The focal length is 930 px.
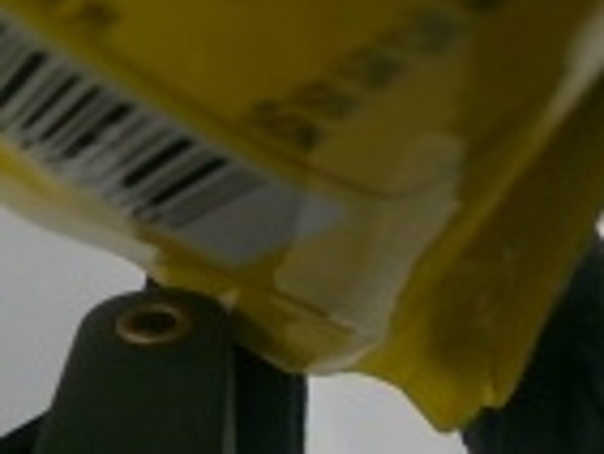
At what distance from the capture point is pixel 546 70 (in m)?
0.048

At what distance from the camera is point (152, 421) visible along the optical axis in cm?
6.6

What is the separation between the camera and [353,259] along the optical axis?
0.210 ft

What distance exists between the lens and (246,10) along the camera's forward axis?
43mm

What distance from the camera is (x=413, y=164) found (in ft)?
0.177

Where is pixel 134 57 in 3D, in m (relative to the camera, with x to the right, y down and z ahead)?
(-0.008, -0.009, 0.046)

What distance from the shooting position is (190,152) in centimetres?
5.3

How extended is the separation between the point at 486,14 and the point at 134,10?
17mm

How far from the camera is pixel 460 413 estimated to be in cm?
7.9

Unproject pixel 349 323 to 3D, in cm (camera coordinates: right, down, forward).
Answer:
(0.4, 0.7, 7.4)

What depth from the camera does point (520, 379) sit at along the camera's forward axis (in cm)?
8.0

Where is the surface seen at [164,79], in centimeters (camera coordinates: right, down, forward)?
(-0.7, -0.8, 4.7)

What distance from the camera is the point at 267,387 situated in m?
0.082
